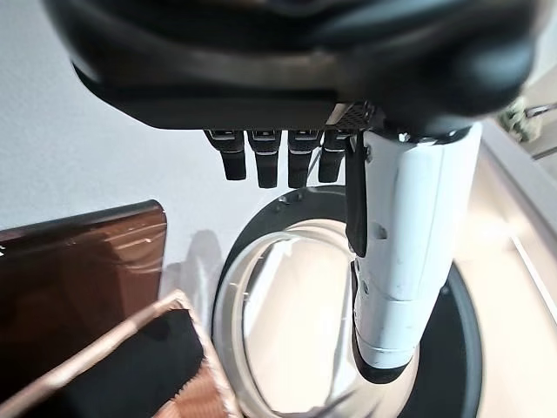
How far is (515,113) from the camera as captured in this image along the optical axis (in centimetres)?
111.2

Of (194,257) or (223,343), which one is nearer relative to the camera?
(223,343)

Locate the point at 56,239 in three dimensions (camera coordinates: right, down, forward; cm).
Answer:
(-23.0, 3.3, 27.8)

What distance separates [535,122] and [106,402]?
1468mm

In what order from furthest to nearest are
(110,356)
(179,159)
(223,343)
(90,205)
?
(179,159) > (90,205) > (223,343) > (110,356)

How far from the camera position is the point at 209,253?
0.815 metres

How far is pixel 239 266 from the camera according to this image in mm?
410

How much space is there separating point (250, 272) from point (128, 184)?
1.475 feet

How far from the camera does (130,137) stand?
74.3cm

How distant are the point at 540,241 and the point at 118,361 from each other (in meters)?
0.535

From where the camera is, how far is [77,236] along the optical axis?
0.294m

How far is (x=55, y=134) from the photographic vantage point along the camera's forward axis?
599mm

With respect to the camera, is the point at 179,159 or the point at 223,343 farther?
the point at 179,159

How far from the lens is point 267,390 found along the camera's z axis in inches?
16.70

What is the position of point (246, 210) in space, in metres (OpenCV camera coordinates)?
(-0.143, 0.018, 1.001)

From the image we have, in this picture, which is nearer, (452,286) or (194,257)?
(452,286)

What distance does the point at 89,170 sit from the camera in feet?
2.069

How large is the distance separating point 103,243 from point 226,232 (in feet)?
1.890

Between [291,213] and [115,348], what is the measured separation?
0.290 meters

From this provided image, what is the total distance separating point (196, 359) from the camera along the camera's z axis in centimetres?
27.8

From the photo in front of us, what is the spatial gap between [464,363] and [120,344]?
318mm

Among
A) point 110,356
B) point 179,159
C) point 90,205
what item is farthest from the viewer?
point 179,159

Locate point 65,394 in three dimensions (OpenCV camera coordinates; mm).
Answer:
(-149, 127, 187)
